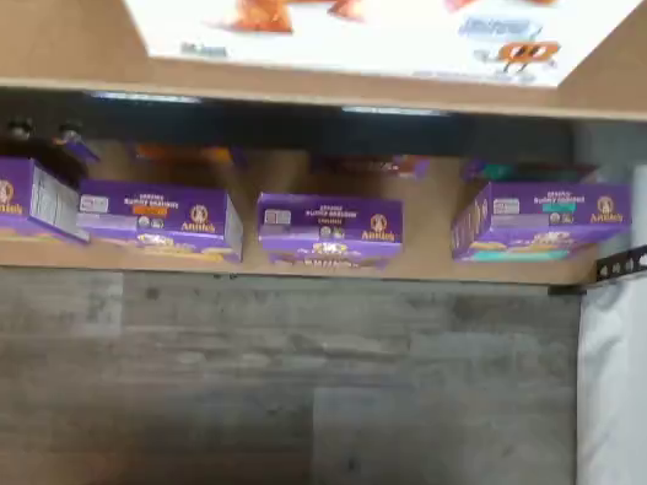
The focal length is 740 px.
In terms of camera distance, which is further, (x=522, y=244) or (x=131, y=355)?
(x=131, y=355)

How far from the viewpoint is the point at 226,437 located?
3.090 ft

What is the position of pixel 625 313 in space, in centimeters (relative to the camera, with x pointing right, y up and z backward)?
(36.8, -8.7, -89.0)

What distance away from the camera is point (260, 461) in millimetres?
938

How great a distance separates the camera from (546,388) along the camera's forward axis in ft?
3.143

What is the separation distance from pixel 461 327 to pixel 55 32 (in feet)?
2.562

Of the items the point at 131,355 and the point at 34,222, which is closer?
the point at 34,222

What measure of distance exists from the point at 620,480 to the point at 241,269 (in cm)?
53.5

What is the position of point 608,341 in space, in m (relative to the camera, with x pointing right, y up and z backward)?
(0.351, -0.122, -0.900)

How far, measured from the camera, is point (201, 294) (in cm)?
96.8

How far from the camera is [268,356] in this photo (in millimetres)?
958

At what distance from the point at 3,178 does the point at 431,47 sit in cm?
58.0

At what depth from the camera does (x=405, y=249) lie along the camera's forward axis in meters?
0.911

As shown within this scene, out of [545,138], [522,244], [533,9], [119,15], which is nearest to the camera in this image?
[533,9]

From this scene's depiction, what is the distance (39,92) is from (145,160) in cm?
64.2

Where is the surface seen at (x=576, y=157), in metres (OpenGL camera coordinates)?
(0.107, 0.036, -0.311)

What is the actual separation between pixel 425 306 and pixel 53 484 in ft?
1.702

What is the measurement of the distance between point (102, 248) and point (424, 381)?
436 mm

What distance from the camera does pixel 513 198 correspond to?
2.340 feet

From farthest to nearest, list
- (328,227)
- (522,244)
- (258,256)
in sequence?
1. (258,256)
2. (522,244)
3. (328,227)

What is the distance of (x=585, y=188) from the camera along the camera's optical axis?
2.351 feet

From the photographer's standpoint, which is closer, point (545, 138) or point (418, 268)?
point (545, 138)

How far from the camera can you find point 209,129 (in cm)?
29.8
